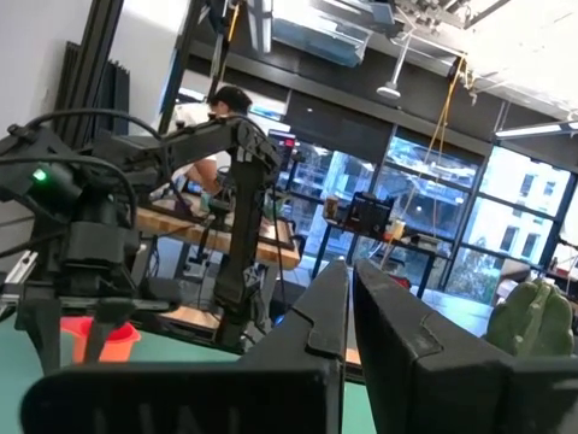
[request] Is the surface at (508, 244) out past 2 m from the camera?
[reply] Yes.
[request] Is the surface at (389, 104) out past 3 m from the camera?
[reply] Yes.
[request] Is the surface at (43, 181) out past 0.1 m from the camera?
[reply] Yes.
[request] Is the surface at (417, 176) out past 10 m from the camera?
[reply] No.
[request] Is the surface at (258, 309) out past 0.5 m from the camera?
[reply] Yes.
